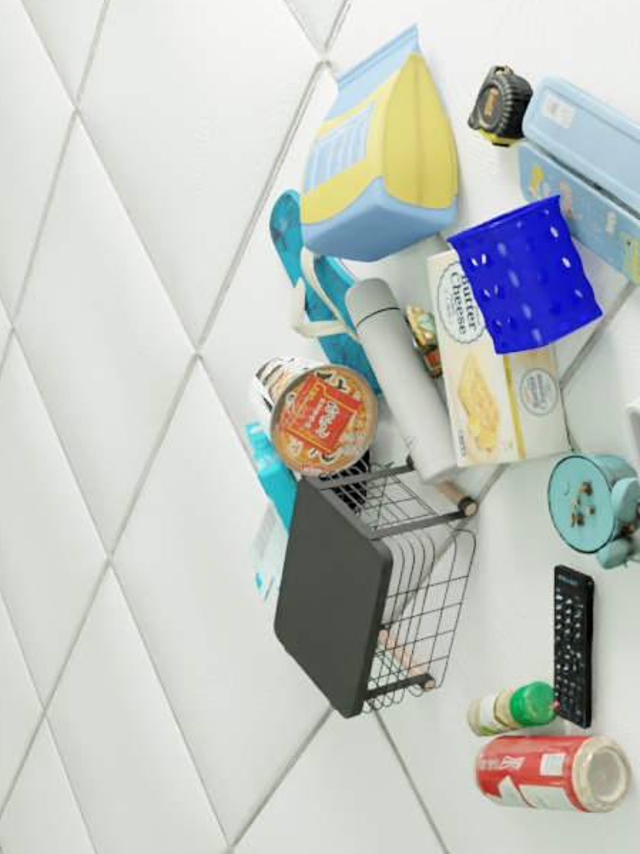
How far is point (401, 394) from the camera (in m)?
1.320
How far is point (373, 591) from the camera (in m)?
1.298
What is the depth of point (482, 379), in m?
1.203
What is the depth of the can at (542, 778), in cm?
122.7
